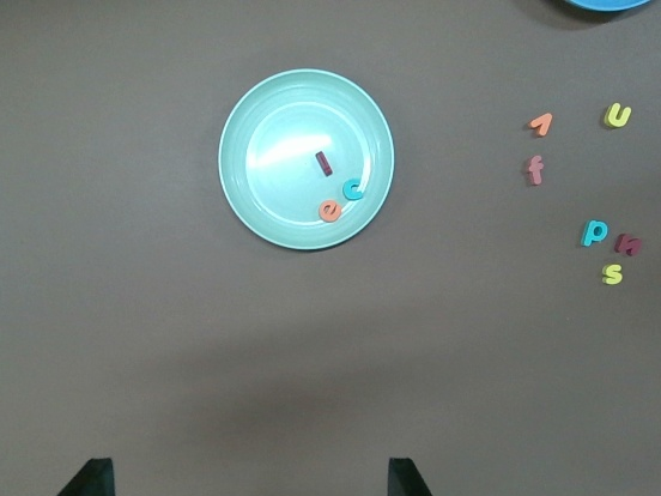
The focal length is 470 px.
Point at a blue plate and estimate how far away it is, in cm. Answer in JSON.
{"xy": [297, 114], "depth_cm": 52.8}
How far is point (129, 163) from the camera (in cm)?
54.1
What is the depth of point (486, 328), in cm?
57.5
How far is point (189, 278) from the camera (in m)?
0.561
